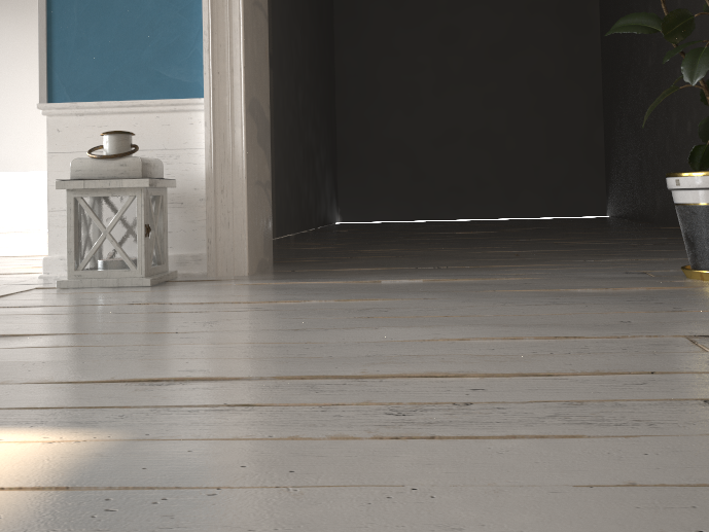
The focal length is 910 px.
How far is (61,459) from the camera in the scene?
934 millimetres

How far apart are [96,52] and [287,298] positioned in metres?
1.32

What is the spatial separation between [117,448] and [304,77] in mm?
6279

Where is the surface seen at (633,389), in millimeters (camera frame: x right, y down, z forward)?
(351, 154, 1158)

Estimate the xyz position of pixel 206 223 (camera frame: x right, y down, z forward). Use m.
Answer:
(-0.49, -0.14, 3.03)

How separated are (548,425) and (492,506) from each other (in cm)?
26

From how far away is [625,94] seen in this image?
298 inches

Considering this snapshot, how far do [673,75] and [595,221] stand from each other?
173 cm

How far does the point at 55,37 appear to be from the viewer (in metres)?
3.09

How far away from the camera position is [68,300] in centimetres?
242

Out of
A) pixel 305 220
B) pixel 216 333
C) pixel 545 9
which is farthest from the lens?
pixel 545 9

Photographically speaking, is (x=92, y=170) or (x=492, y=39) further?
(x=492, y=39)

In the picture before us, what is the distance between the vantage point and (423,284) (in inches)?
102

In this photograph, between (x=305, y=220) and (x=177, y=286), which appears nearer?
(x=177, y=286)

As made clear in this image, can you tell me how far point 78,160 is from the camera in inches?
110

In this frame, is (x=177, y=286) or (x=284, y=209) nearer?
(x=177, y=286)

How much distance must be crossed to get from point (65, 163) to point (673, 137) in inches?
169

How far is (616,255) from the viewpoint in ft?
11.4

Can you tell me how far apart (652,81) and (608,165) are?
6.80ft

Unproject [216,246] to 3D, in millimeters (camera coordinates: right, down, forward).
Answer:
(-454, -67, 3042)

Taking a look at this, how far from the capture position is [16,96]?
30.6 ft

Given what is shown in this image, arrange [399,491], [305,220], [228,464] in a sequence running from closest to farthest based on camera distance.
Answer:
[399,491], [228,464], [305,220]

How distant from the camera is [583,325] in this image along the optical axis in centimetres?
170
